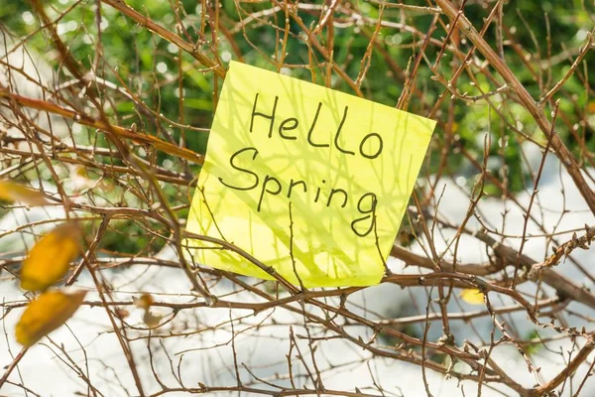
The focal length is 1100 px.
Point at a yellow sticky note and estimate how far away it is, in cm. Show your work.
Location: (304, 181)
Opposite edges: (197, 183), (416, 177)
Apparent size = sqrt((416 - 197)^2 + (183 - 177)^2) = 219 px
Real size: about 8.1 cm
Distance from the camera = focal length * real size / apparent size = 1100 * 8.1 / 219 = 40.7 cm
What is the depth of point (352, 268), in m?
0.40
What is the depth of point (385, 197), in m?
0.41
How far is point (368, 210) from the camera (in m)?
0.41
